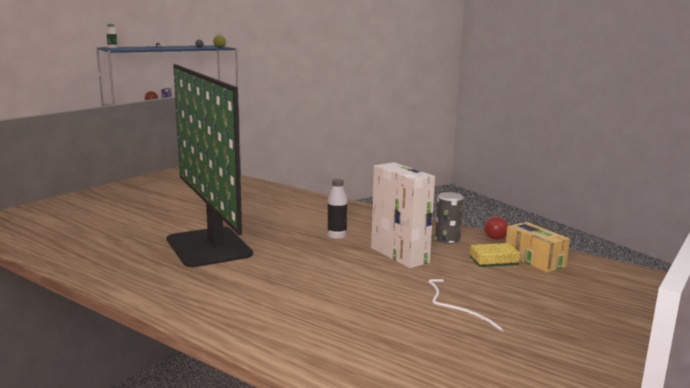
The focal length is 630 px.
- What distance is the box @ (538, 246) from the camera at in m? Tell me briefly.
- Maybe 1.48 metres.
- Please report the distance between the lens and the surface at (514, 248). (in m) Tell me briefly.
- 1.54 metres, roughly.
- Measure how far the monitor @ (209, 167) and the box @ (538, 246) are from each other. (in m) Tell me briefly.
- That's roughly 0.79 metres.
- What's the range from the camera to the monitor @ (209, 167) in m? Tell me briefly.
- 1.46 metres, roughly.
